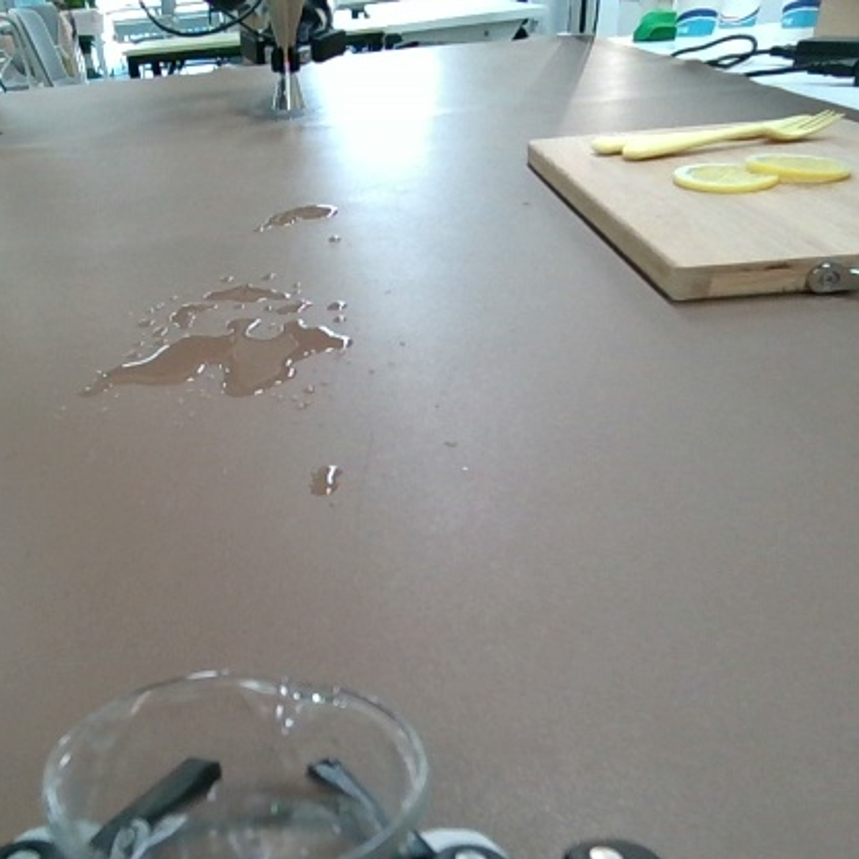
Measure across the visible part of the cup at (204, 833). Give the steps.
Real span ≈ 5.4 cm
Endpoints: (52, 833), (410, 833)
Span in pixels = 410 − 52 = 358 px
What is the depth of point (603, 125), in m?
0.757
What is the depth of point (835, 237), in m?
0.383
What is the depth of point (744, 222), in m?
0.413
